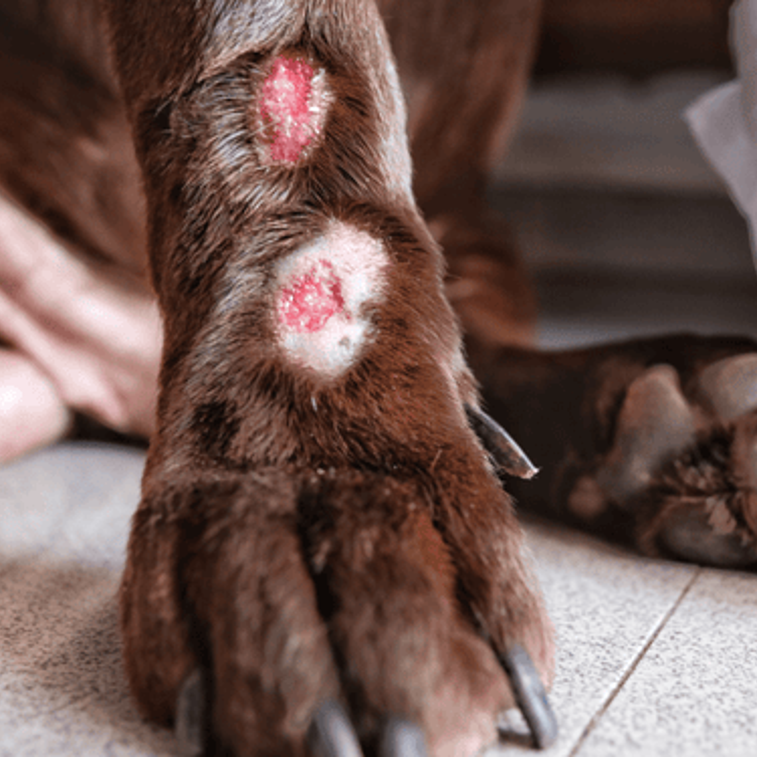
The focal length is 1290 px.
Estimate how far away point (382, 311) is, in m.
0.20
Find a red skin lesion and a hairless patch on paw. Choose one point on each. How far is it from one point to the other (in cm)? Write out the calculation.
Red skin lesion: at (289, 110), depth: about 21.9 cm
Hairless patch on paw: at (328, 297), depth: about 20.4 cm
Difference in the image plane: about 3.4 cm
Depth difference = 21.9 - 20.4 = 1.5 cm
Distance = sqrt(difference in the image plane^2 + depth difference^2) = sqrt(3.4^2 + 1.5^2) = 3.7 cm
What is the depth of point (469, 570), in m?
0.18
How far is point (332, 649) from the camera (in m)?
0.17
